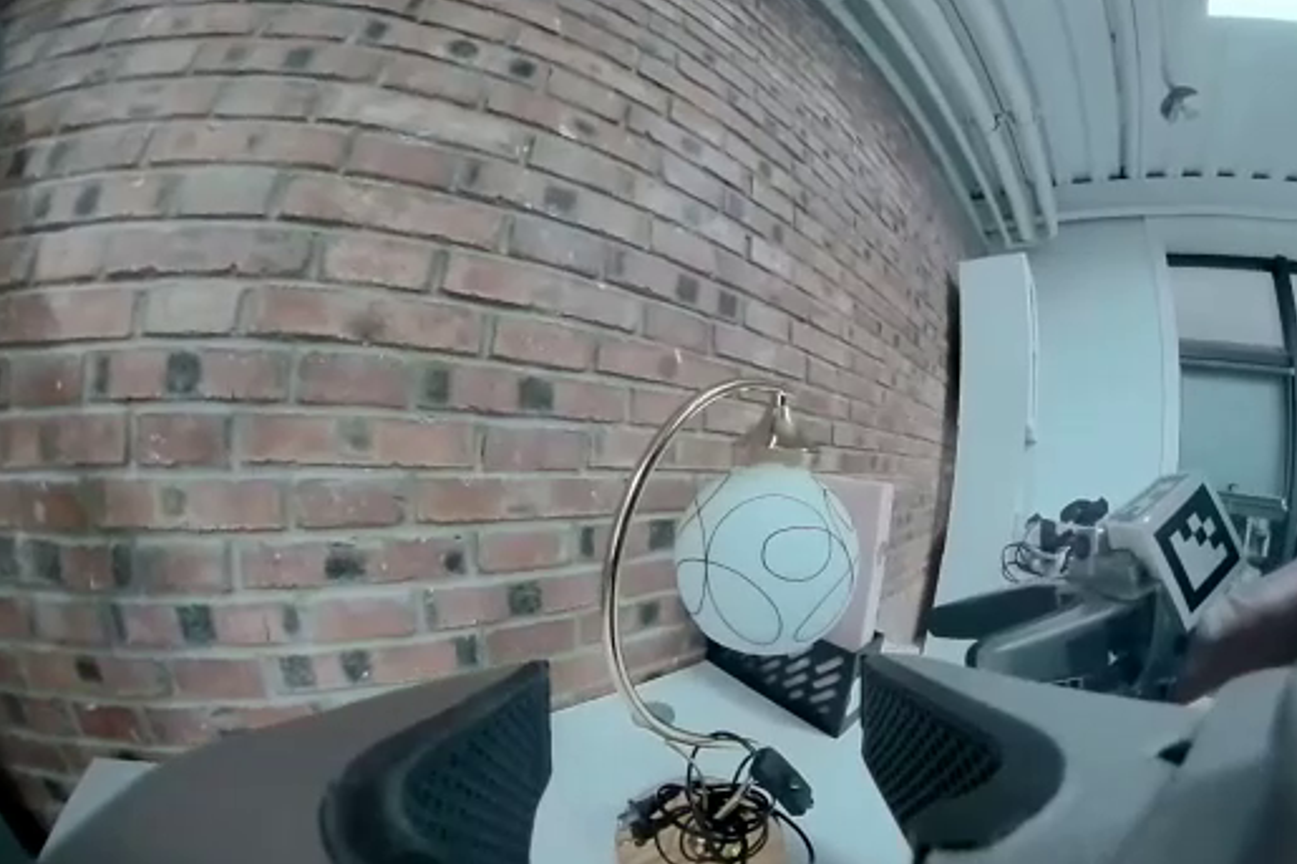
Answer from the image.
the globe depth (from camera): 21.2 cm
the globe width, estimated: 11.4 cm
